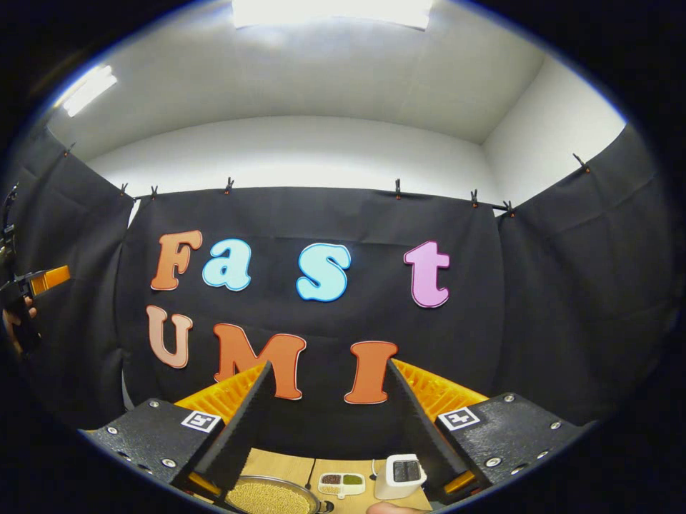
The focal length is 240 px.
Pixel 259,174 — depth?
132.8 cm, roughly.

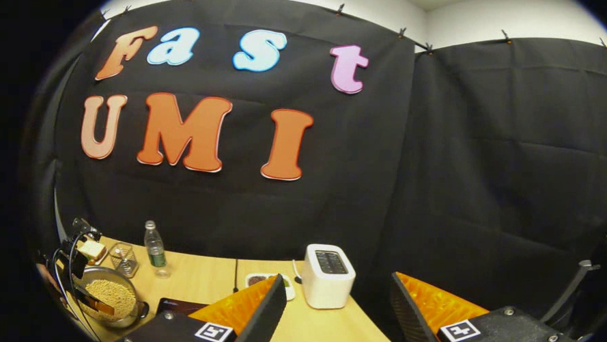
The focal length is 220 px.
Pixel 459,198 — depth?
68.2 cm, roughly.

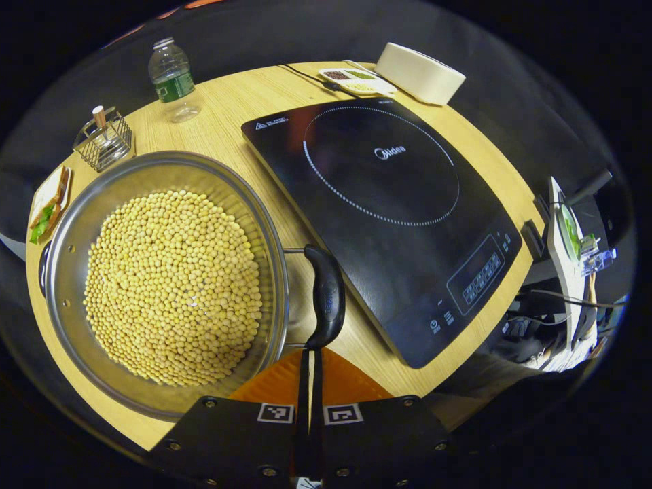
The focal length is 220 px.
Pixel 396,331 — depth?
14.4 cm, roughly.

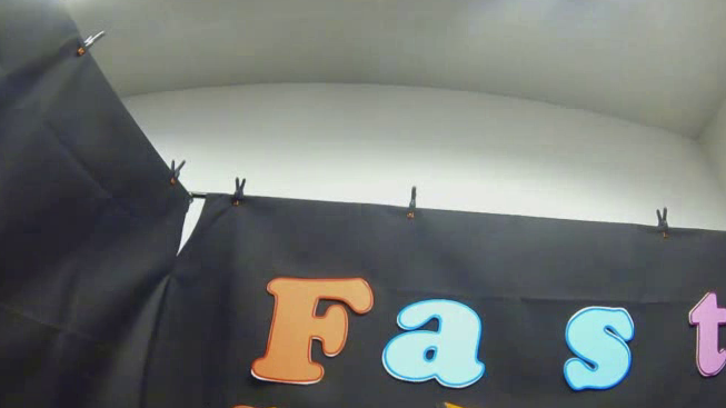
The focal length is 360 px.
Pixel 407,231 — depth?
78.7 cm, roughly.

